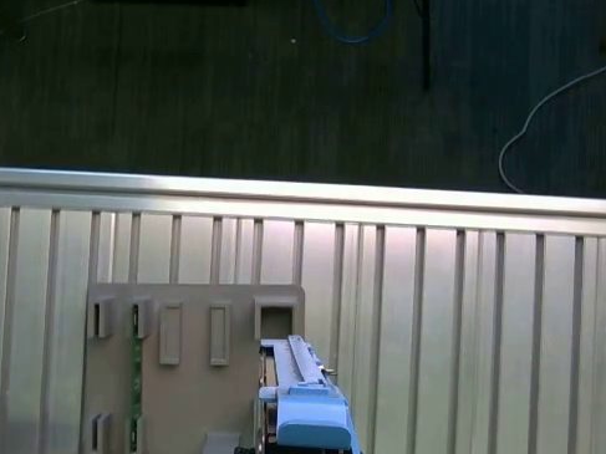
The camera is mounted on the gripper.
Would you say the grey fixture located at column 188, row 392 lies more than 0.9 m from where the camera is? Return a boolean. False
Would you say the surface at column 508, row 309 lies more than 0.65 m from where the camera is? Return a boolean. False
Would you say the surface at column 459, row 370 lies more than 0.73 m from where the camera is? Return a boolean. False
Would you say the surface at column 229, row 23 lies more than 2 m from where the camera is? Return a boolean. False
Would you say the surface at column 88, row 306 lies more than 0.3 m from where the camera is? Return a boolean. True
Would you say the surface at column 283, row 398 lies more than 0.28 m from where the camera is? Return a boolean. False
